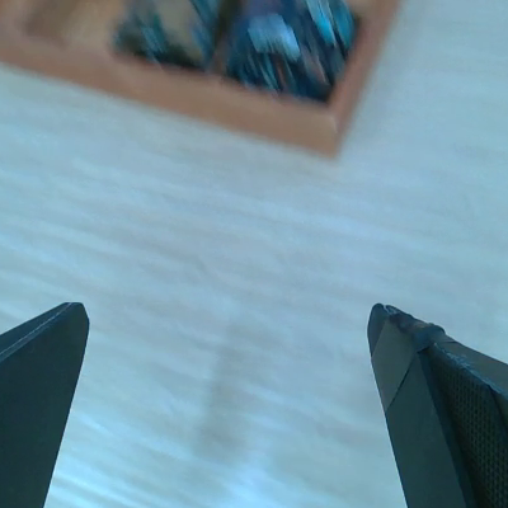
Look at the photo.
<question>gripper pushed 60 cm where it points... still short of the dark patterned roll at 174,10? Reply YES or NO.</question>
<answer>NO.</answer>
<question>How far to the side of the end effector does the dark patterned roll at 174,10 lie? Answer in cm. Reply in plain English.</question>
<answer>Compared with the fingertips, the dark patterned roll at 174,10 sits off to the side by 4.4 cm left.</answer>
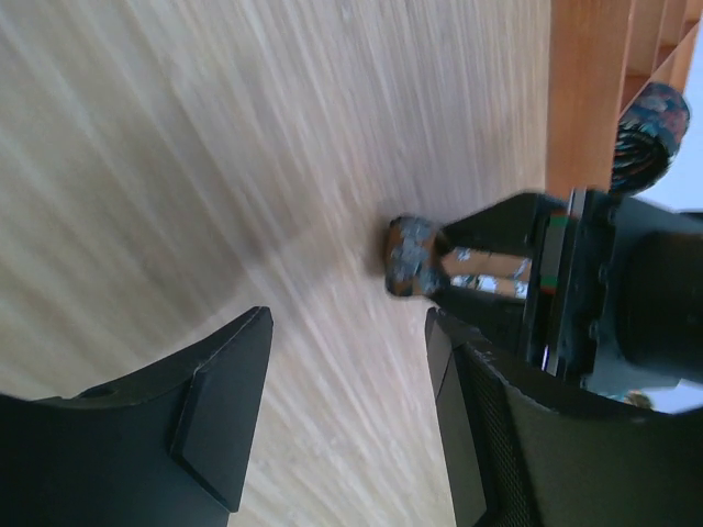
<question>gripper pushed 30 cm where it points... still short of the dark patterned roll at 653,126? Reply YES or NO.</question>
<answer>NO.</answer>
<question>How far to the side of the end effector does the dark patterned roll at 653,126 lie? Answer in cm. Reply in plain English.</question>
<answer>Compared with the fingertips, the dark patterned roll at 653,126 sits off to the side by 21.5 cm right.</answer>
